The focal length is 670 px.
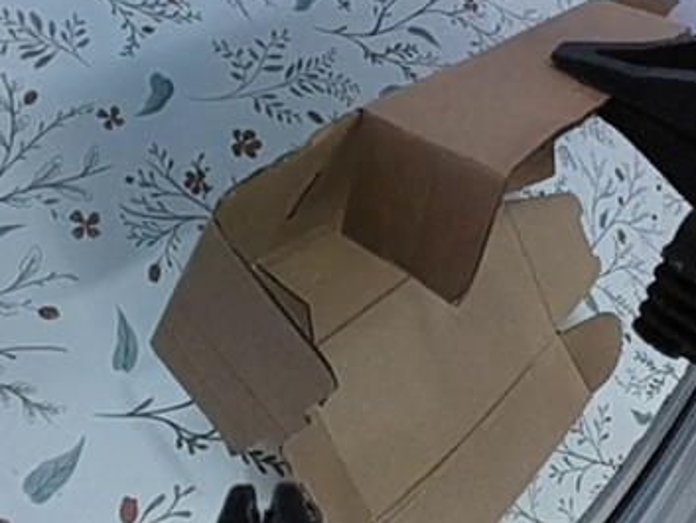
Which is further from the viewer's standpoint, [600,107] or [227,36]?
[227,36]

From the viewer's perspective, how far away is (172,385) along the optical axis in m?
0.268

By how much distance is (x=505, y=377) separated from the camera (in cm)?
34.9

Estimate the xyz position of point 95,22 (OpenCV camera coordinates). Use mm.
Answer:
(-123, -116, 299)

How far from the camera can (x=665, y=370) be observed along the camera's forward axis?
458mm

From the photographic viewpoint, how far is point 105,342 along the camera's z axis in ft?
0.847

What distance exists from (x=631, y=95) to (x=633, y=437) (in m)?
0.298

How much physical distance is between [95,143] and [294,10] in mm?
155

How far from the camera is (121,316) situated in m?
0.266

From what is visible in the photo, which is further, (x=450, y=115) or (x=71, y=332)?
(x=71, y=332)

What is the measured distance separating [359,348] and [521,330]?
0.368ft

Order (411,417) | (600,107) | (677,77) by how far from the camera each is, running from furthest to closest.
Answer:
(411,417), (600,107), (677,77)

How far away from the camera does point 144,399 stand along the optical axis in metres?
0.260

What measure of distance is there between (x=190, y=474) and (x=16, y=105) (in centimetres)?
17.6

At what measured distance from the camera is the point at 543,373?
0.369m

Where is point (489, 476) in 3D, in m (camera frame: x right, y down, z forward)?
(0.073, 0.110, 0.328)

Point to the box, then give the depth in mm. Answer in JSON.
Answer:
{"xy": [426, 336], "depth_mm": 323}

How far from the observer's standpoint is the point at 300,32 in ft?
1.209
